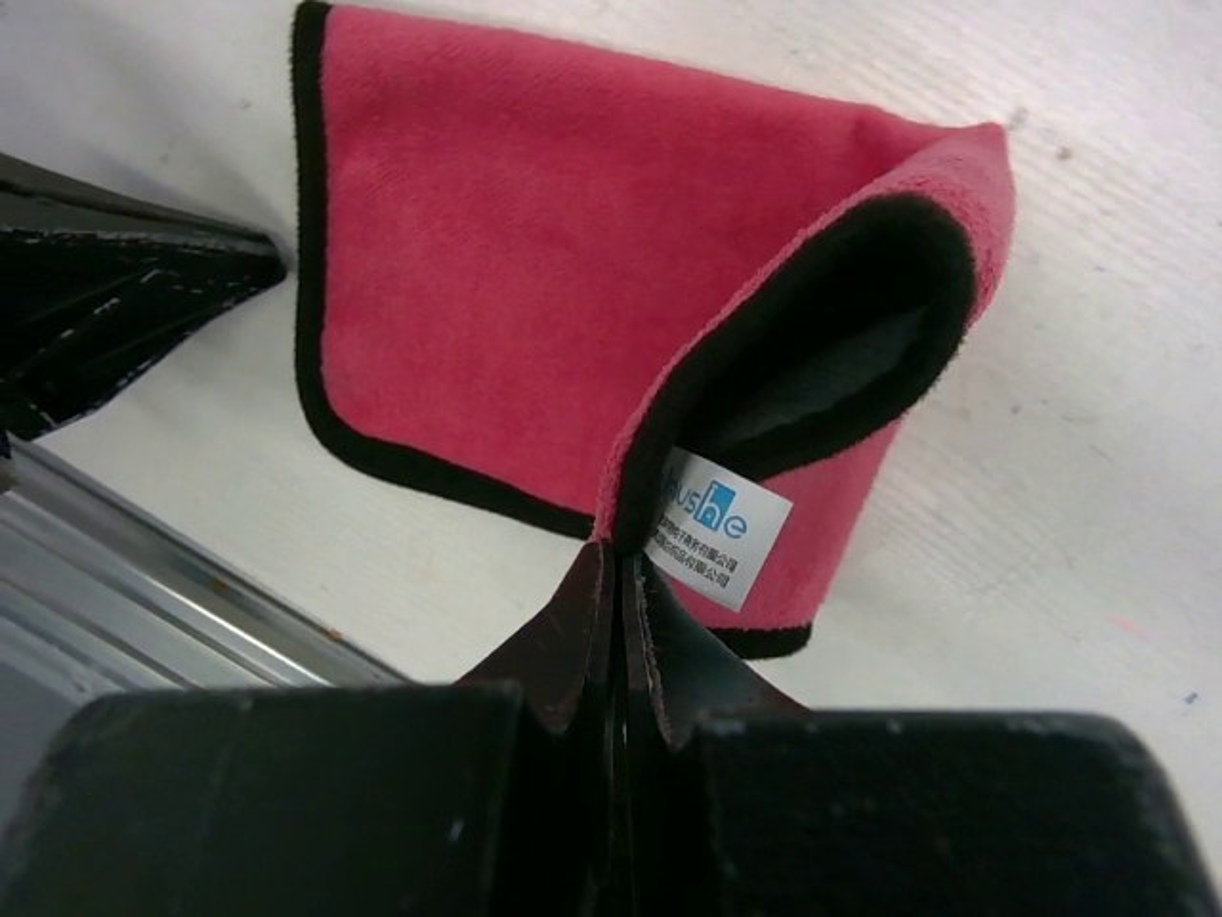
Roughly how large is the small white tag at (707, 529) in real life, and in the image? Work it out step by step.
Real size: about 2.0 cm
Edge pixels: (682, 581), (735, 475)
Size in pixels = sqrt((735 - 682)^2 + (581 - 475)^2) = 119 px
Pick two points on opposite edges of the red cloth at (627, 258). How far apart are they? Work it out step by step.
Real size: about 13.9 cm
Edge pixels: (575, 523), (666, 64)
Size in pixels = sqrt((666 - 575)^2 + (523 - 64)^2) = 468 px
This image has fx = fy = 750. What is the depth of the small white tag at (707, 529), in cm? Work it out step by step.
Distance from the camera = focal length * real size / size in pixels = 750 * 2.0 / 119 = 12.6 cm
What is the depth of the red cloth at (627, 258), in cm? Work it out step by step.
Distance from the camera = focal length * real size / size in pixels = 750 * 13.9 / 468 = 22.3 cm
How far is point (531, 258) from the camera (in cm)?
22.1
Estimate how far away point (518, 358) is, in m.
0.23
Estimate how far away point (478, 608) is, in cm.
27.9
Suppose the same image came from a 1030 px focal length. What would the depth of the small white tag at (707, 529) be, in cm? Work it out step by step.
Distance from the camera = focal length * real size / size in pixels = 1030 * 2.0 / 119 = 17.3 cm
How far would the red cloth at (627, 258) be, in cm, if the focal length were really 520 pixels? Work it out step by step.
Distance from the camera = focal length * real size / size in pixels = 520 * 13.9 / 468 = 15.4 cm
